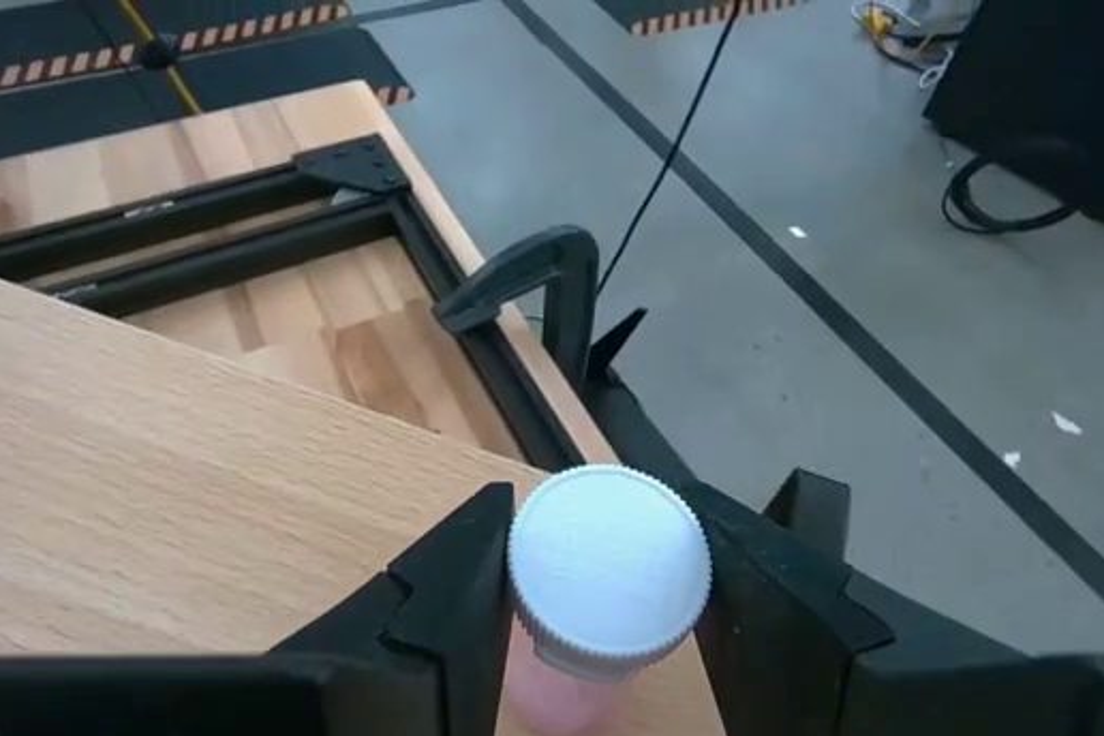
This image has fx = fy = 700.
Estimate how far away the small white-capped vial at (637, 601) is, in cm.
8.7
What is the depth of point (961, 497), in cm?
128.0
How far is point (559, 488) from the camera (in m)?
0.09
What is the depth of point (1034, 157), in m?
1.77
